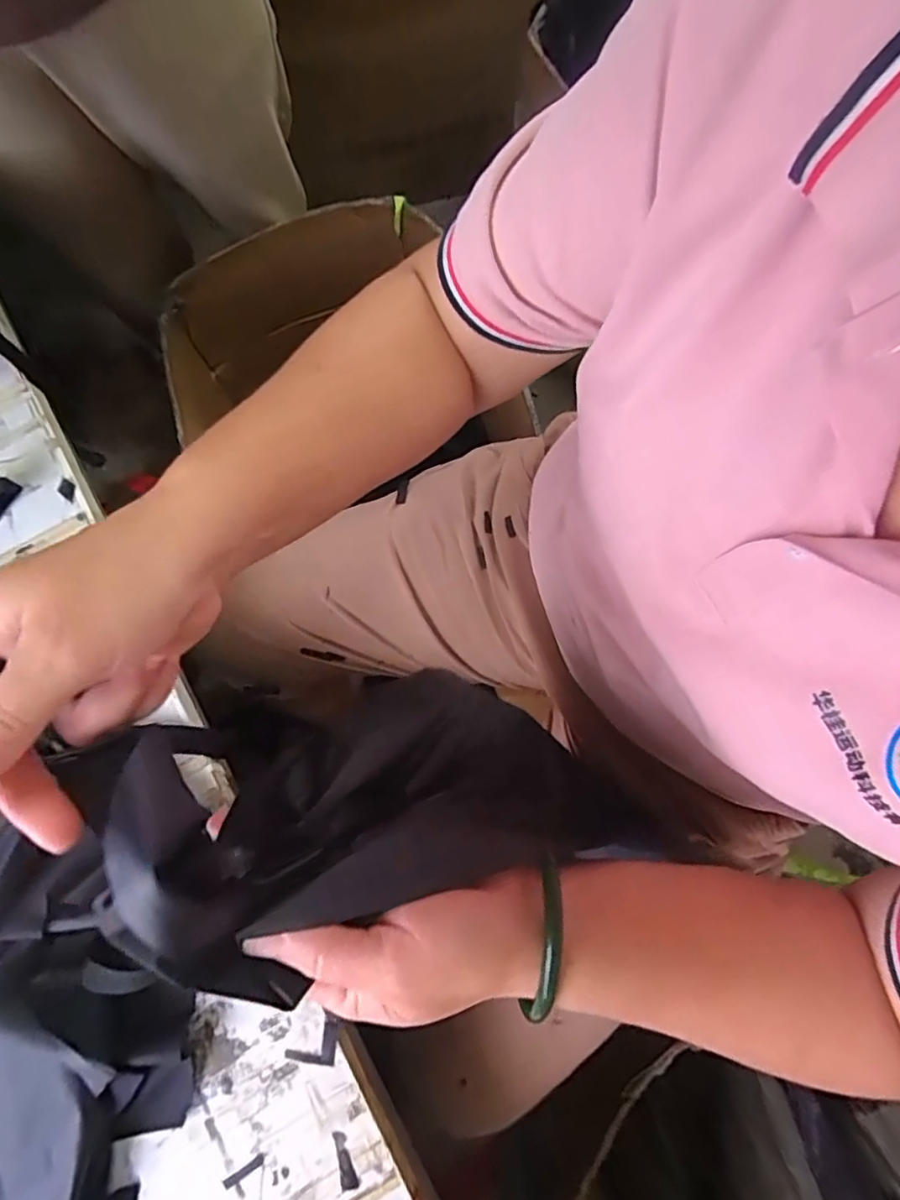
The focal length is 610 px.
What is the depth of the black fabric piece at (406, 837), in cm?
29.7
